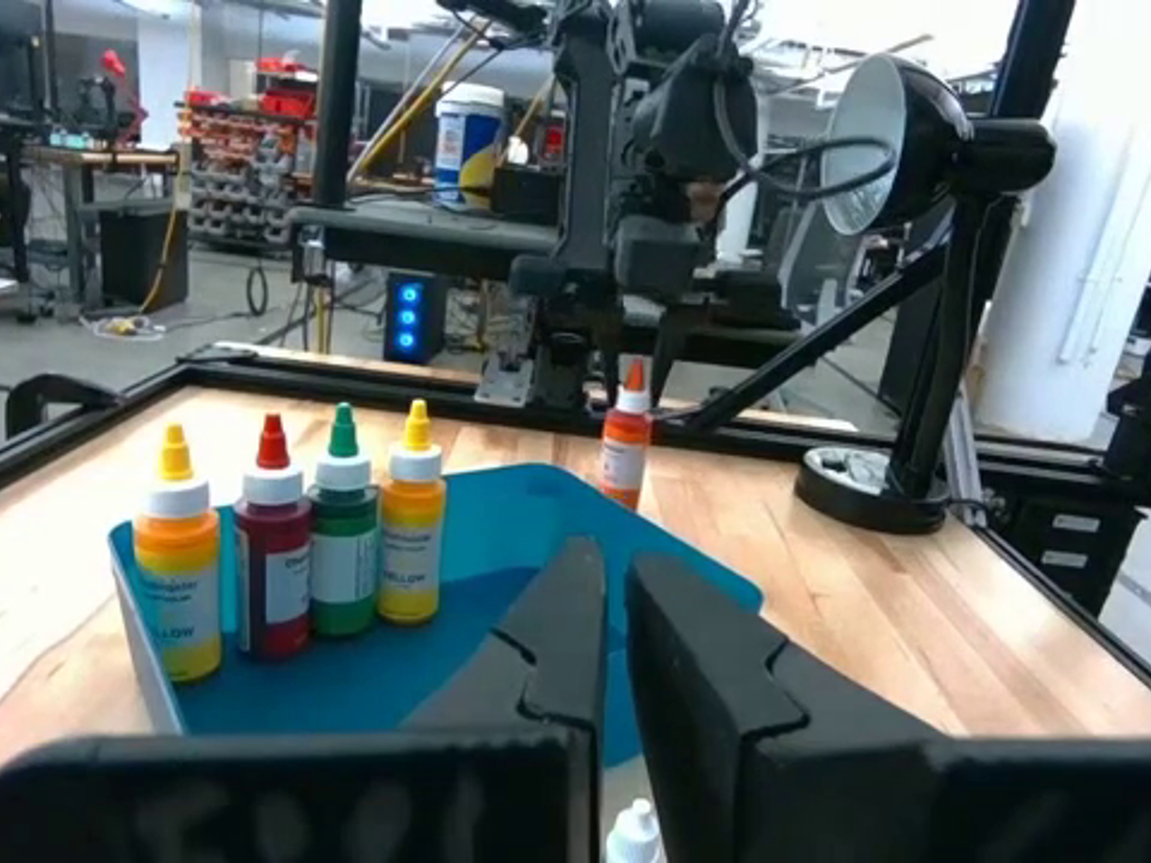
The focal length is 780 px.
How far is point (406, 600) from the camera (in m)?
0.435
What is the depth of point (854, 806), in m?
0.046
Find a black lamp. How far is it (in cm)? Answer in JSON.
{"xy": [974, 159], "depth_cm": 59.1}
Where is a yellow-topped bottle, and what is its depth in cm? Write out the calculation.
Position in the image: (416, 487)
Opposite edges: (381, 511), (441, 514)
Apparent span = sqrt((441 - 381)^2 + (514 - 511)^2) = 60 px
Real span: about 3.2 cm
Distance = focal length * real span / apparent span = 780 * 3.2 / 60 = 41.6 cm
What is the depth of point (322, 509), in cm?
39.8
